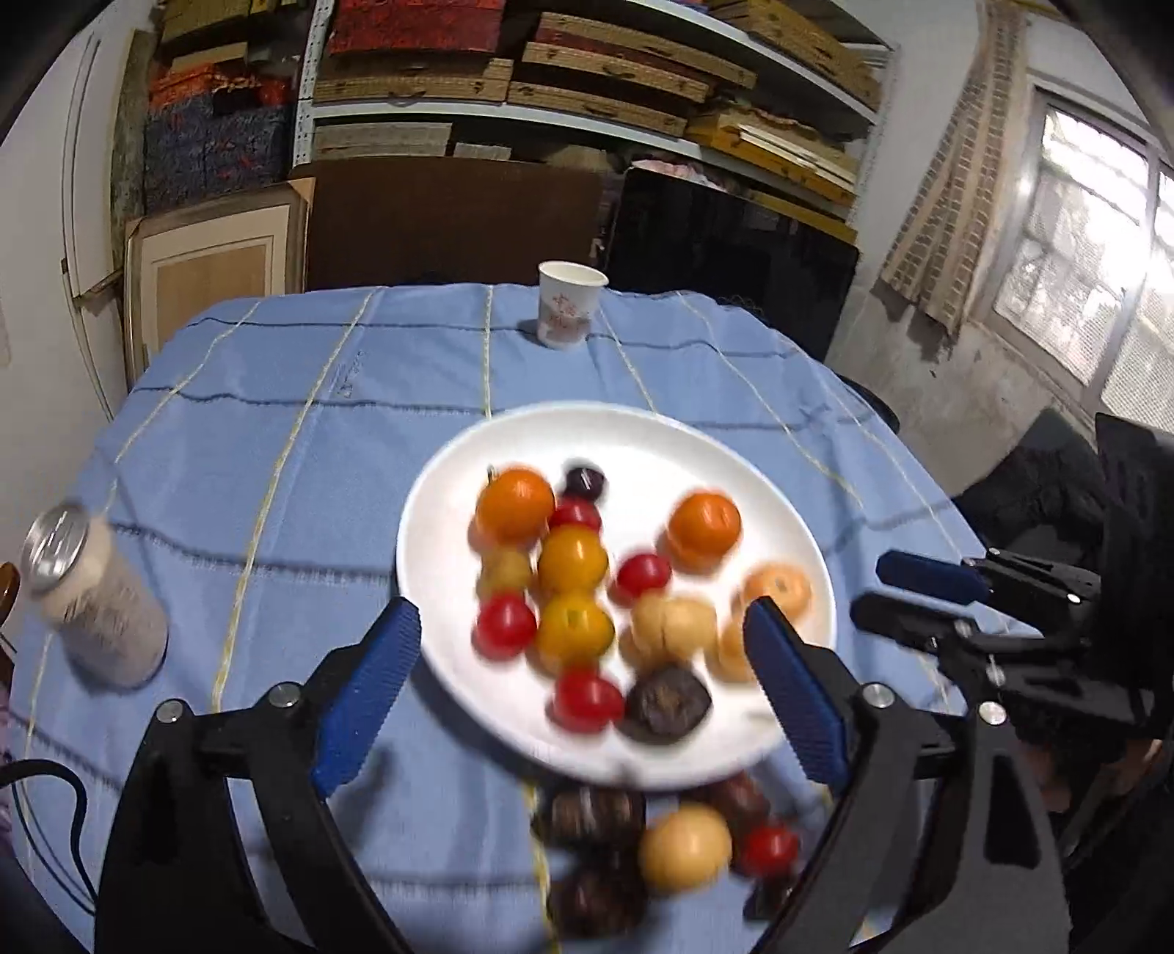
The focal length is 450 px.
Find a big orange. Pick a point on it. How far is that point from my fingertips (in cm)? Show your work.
Where the fingertips would meet: pixel (579, 601), depth ~ 13.1 cm
Big orange: pixel (514, 507), depth ~ 23.1 cm
Ahead = object depth - fingertip depth = 23.1 - 13.1 = 10.0 cm
Right of the fingertips ~ -3.4 cm
Down from the fingertips ~ -2.3 cm
Distance = sqrt(ahead**2 + right**2 + down**2) = sqrt(10.0**2 + (-3.4)**2 + (-2.3)**2) = 10.8 cm
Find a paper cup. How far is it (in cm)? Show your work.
Location: (569, 305)
Edges: (538, 304), (597, 306)
Size in pixels = sqrt((597 - 538)**2 + (306 - 304)**2) = 59 px
True size ~ 6.1 cm
Depth = focal length * true size / size in pixels = 450 * 6.1 / 59 = 46.5 cm
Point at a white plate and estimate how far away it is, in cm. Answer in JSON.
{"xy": [646, 448], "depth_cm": 33.2}
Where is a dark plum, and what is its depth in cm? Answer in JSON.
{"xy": [585, 483], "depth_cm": 26.9}
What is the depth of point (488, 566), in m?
0.221
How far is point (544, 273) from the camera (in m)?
0.425
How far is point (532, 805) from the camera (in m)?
0.161
